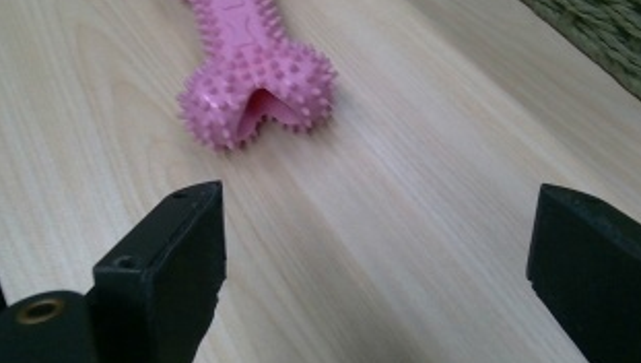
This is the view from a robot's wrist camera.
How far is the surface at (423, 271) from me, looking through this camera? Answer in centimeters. I'd say 15.4 cm.
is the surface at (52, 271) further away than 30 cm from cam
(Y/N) N
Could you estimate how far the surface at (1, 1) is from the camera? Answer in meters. Approximately 0.224 m.
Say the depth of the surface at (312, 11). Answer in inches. That's 8.2 in.
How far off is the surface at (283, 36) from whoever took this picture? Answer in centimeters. Somewhere near 17.1 cm.
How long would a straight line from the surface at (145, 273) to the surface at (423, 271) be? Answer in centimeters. Best guess: 10.9 cm.
